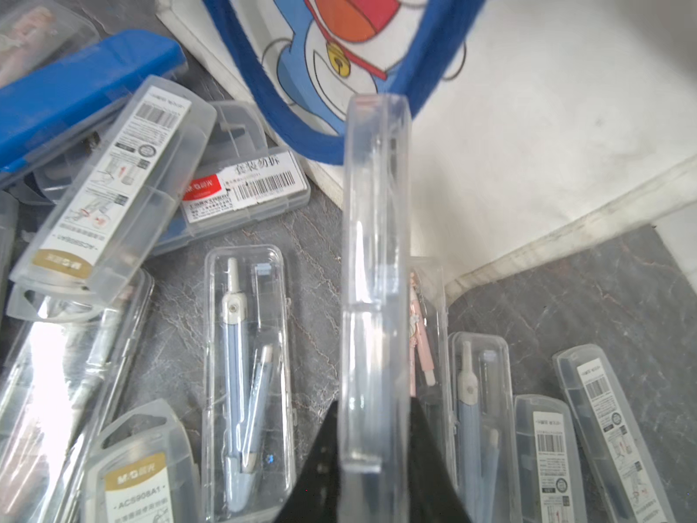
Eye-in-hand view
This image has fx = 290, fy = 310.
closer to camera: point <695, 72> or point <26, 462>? point <695, 72>
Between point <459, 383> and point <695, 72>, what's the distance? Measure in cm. 18.0
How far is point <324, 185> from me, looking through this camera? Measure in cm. 22.5
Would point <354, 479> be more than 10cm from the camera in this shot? No
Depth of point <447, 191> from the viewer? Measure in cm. 16.6
